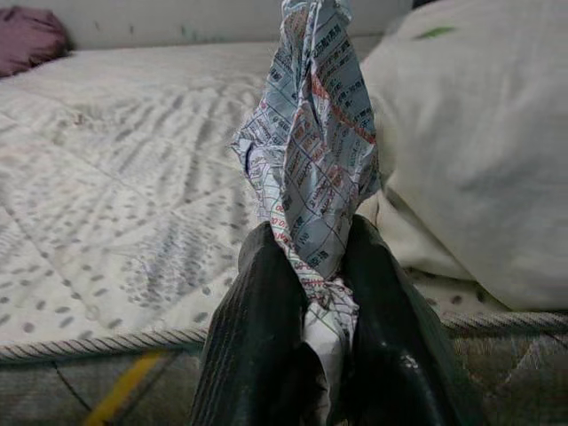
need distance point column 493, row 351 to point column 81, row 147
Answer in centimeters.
50.6 centimeters
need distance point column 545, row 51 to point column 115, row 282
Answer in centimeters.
30.5 centimeters
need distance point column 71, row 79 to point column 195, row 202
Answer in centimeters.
73.8 centimeters
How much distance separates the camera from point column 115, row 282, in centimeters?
24.8 centimeters
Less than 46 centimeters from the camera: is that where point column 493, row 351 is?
Yep
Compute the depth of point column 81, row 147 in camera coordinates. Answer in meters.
0.483 meters
